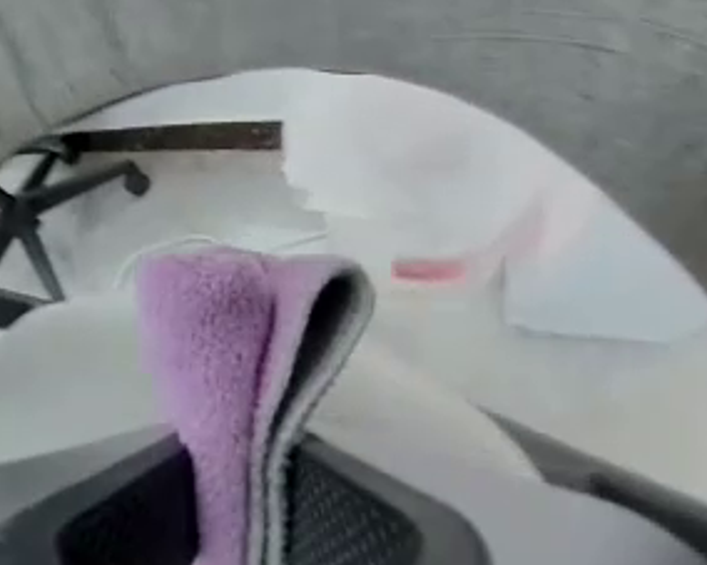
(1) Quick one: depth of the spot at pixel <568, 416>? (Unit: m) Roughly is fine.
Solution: 0.57 metres
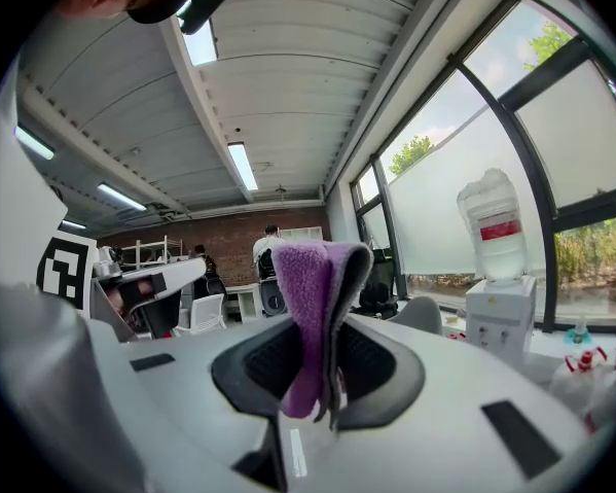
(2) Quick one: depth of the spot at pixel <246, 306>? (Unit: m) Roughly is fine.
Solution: 2.90 metres
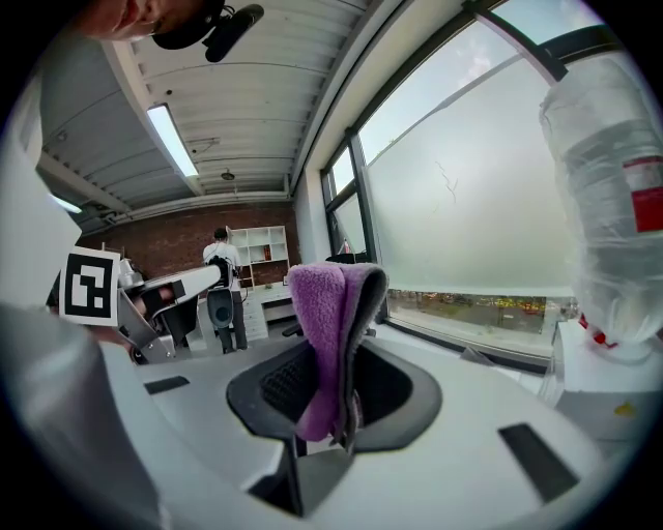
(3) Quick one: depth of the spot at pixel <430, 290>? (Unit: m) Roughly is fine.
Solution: 1.04 metres
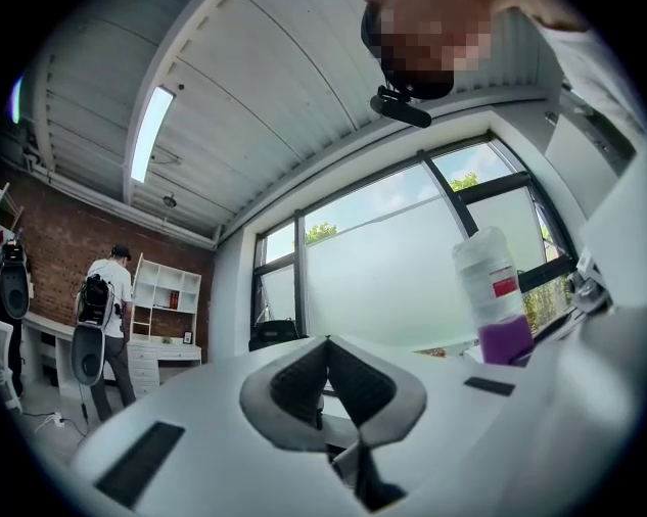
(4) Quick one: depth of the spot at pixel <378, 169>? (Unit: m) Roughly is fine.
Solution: 1.52 metres
